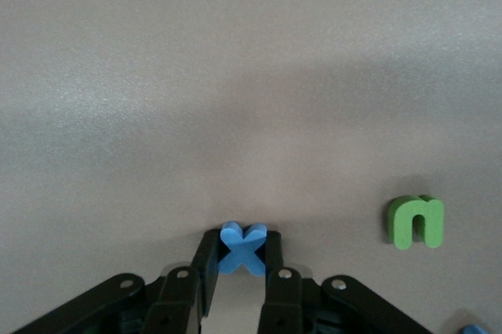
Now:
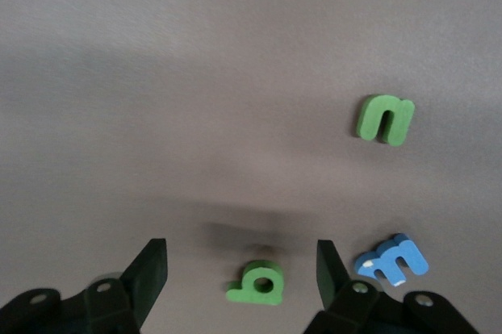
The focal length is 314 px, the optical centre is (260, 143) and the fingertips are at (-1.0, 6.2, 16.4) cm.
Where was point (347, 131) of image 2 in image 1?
[380, 239]
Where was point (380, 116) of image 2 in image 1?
[410, 222]
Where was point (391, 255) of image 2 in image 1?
out of view
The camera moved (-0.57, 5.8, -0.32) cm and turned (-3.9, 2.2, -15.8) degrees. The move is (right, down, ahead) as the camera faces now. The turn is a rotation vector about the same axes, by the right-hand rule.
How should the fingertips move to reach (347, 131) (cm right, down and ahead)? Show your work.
In image 1: (380, 239)
Lens distortion: small
With the camera's turn undone = (380, 239) rotated by (3.9, -2.2, 15.8) degrees = (338, 242)
Disparity in y = 242 - 131 = 111 px
Pixels from centre = 242 - 143 = 99 px
Depth = (focal length * move down - pixels from centre * move ahead) / disparity = (314 * 5.8 - 99 * (-0.32)) / 111 = (1821.2 - (-31.68)) / 111 = 1852.88 / 111 = 16.7 cm
Right of the camera = (x - centre x) * depth / focal length = (347 - 260) * 16.7 / 314 = 4.6 cm
Down from the camera = (y - centre y) * depth / focal length = (131 - 143) * 16.7 / 314 = -0.6 cm
Offset = (right, down, depth) - fingertips = (4.6, -0.6, 16.7) - (-1.0, 6.2, 16.4) = (5.6, -6.8, 0.3) cm
If I closed now, would that point be between the fingertips? no
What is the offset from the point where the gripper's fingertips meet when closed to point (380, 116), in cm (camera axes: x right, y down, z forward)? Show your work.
In image 1: (410, 222)
Lens distortion: small
With the camera's turn undone = (410, 222) rotated by (3.9, -2.2, 15.8) degrees = (370, 234)
Disparity in y = 234 - 116 = 118 px
Pixels from centre = 234 - 143 = 91 px
Depth = (focal length * move down - pixels from centre * move ahead) / disparity = (314 * 5.8 - 91 * (-0.32)) / 118 = (1821.2 - (-29.12)) / 118 = 1850.32 / 118 = 15.7 cm
Right of the camera = (x - centre x) * depth / focal length = (380 - 260) * 15.7 / 314 = 6.0 cm
Down from the camera = (y - centre y) * depth / focal length = (116 - 143) * 15.7 / 314 = -1.3 cm
Offset = (right, down, depth) - fingertips = (6.0, -1.3, 15.7) - (-1.0, 6.2, 16.4) = (7.0, -7.5, -0.7) cm
If I closed now, would that point be between the fingertips? no
